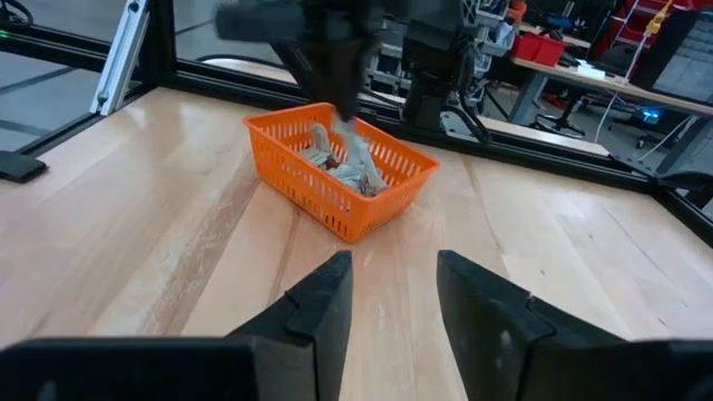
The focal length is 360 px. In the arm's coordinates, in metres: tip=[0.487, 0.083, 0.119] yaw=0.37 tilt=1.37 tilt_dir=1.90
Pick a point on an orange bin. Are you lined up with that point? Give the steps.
Orange bin: pixel (323, 201)
Where the gripper would land, going straight down: below the image
Gap right in the image ≈ -0.022 m
Gap up in the image ≈ 0.164 m
Image right, in the arm's axes = (cos(yaw), sin(yaw)) = (cos(0.37), sin(0.37)) = (0.932, 0.362)
Image up, in the arm's axes = (-sin(yaw), cos(yaw)) = (-0.362, 0.932)
Move = gap right · image right + gap up · image up = -0.022 · (0.932, 0.362) + 0.164 · (-0.362, 0.932) = (-0.080, 0.145) m
Goal = tip + move = (0.487, 0.083) + (-0.080, 0.145) = (0.407, 0.228) m
Distance to move = √((-0.080)² + 0.145²) = 0.166 m
Lined up (within 0.02 m)? 0.166 ≥ 0.02, so no
